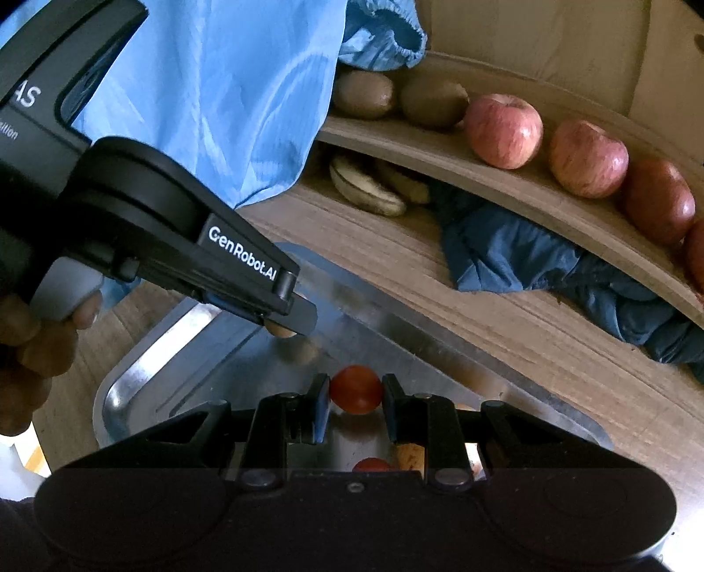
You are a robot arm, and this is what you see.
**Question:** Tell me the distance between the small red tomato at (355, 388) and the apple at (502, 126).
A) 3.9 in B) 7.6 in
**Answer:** B

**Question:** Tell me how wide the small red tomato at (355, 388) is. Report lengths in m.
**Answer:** 0.021 m.

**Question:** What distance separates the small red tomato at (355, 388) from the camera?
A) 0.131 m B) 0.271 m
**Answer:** A

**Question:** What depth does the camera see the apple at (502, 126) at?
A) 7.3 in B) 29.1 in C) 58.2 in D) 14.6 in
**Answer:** A

